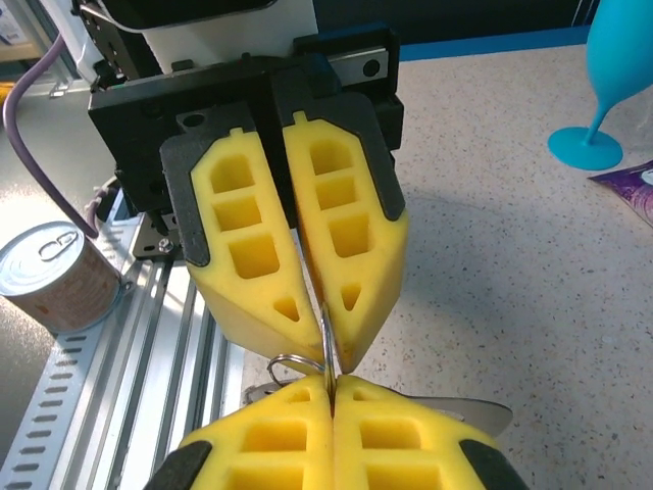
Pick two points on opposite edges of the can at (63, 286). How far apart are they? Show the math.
True span ≈ 9.5 cm
Endpoints: (15, 238), (98, 321)
Span in the image = √((98 - 15)² + (321 - 238)²) = 117 px
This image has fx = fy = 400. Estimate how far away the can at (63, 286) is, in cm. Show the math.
Depth = focal length · true span / span in the image = 400 · 9.5 / 117 = 32.5 cm
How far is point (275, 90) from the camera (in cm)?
11.4
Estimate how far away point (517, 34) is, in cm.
62.6
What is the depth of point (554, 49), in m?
0.578
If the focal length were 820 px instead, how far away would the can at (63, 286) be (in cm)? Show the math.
Depth = focal length · true span / span in the image = 820 · 9.5 / 117 = 66.6 cm
